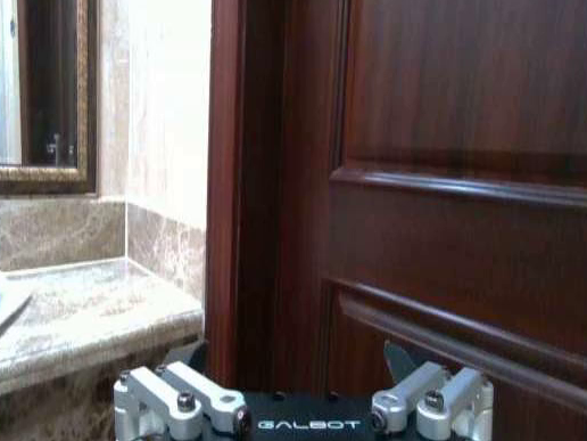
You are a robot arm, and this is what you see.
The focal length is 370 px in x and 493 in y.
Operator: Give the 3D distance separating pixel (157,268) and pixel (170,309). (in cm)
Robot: Around 16.7 centimetres, point to point.
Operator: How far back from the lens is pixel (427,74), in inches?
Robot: Roughly 20.5 inches from the viewpoint.
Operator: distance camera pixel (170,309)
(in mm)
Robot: Somewhere near 684 millimetres.
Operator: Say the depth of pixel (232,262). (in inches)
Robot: I'd estimate 25.9 inches.
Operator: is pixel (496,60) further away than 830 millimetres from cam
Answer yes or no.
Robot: No
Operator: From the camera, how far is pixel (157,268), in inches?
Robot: Looks like 32.5 inches.
